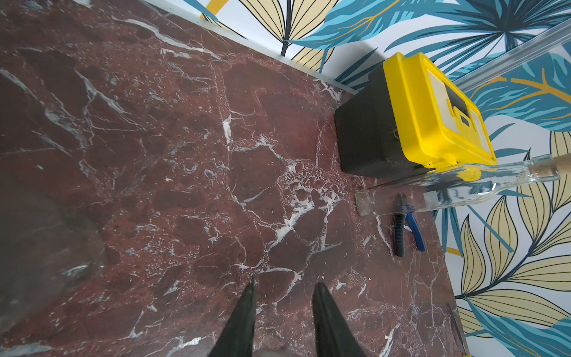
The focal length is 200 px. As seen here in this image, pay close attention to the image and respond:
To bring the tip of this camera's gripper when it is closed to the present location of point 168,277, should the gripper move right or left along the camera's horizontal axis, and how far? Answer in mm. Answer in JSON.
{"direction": "left", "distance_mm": 125}

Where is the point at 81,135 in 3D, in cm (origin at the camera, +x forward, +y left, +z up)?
(20.2, 20.6, 4.0)

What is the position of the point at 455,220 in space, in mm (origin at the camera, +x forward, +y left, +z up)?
(614, -526, -123)

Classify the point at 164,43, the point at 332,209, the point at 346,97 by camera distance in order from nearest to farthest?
the point at 164,43 < the point at 332,209 < the point at 346,97

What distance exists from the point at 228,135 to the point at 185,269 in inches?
6.80

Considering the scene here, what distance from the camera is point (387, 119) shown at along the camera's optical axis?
328mm

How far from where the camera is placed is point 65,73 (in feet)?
0.678

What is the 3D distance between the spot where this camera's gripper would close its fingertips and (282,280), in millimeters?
211

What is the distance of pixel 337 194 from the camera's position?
0.398 metres

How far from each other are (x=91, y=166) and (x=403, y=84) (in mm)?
416

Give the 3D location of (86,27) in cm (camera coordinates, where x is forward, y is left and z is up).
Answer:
(22.7, 22.6, 16.1)

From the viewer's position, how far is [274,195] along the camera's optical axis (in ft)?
1.029

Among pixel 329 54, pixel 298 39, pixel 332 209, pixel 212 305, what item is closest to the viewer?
pixel 212 305

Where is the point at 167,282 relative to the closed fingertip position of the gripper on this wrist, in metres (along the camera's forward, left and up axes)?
(0.117, 0.125, -0.053)

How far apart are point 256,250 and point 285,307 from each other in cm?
8.5

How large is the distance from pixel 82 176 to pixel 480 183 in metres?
0.474

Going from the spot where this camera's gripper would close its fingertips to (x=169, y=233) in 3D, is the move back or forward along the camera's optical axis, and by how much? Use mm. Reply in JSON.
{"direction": "forward", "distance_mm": 129}

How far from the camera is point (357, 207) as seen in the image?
16.56 inches

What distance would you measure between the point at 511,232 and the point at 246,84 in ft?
2.403

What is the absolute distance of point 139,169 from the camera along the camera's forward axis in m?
0.223

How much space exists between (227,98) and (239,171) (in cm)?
11.0

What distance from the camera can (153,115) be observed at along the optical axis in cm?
24.4

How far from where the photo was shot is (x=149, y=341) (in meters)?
0.194

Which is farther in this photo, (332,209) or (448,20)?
(448,20)

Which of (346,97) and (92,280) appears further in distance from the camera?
(346,97)

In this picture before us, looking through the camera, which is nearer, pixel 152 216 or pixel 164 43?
pixel 152 216

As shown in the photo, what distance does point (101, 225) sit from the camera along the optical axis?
0.194 metres
